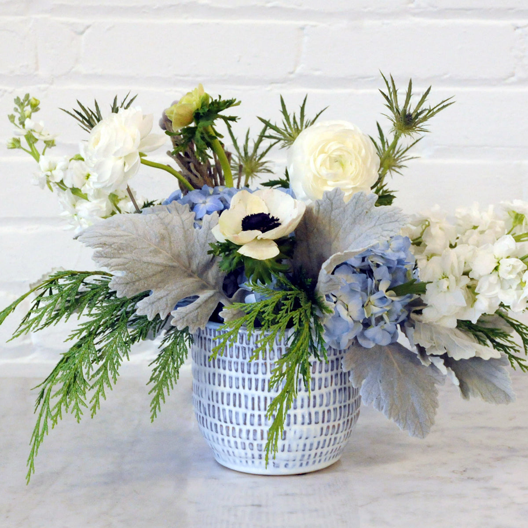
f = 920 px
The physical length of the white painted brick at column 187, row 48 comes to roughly 9 in.
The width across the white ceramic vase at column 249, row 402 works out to 5 in.
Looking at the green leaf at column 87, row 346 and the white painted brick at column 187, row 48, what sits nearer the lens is the green leaf.
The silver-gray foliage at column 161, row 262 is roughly 3 in across.
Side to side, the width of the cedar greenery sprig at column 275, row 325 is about 3 in.
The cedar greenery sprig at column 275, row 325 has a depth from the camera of 25 in.
